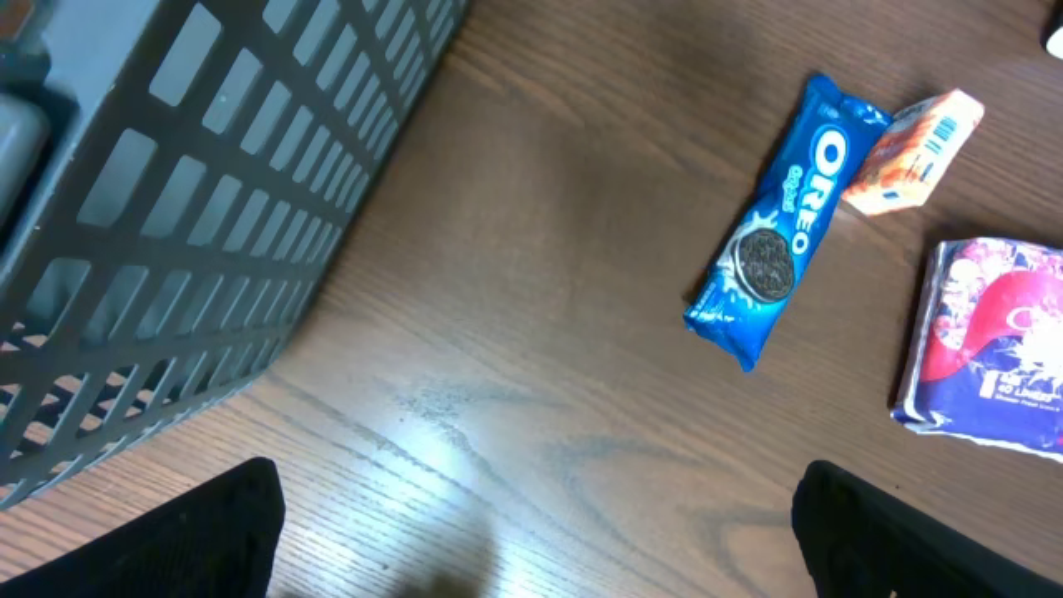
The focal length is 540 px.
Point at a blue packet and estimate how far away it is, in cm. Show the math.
Pixel: (839, 125)
Endpoints: (716, 340), (852, 97)
Span in pixels = sqrt((852 - 716)^2 + (340 - 97)^2) = 278 px
Physical span: about 18.9 cm
Distance from the camera = focal length * physical span / span in pixels = 540 * 18.9 / 278 = 36.7 cm
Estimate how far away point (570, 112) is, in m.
0.376
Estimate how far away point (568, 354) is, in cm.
36.9
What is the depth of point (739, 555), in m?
0.364
